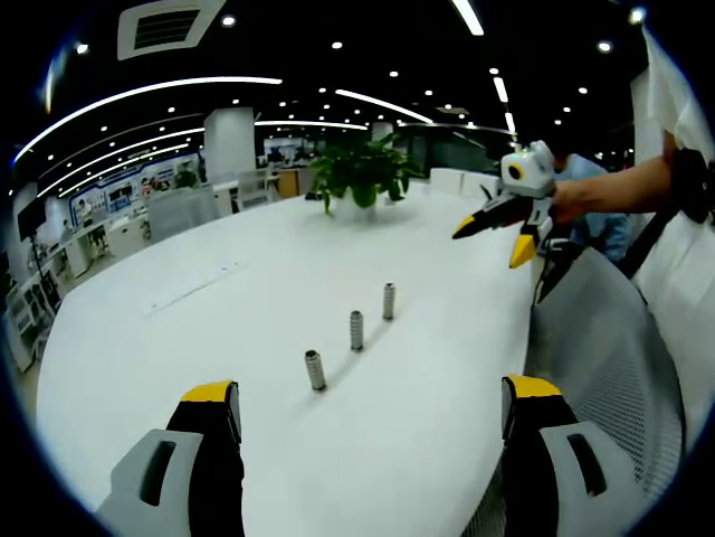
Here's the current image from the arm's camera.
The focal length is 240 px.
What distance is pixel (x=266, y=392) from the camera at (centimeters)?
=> approx. 23.0 cm
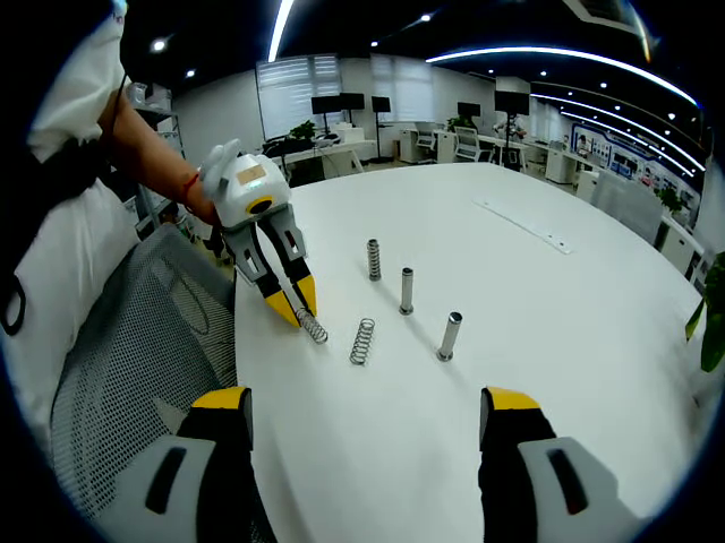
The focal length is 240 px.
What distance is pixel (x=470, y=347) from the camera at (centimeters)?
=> approx. 23.3 cm
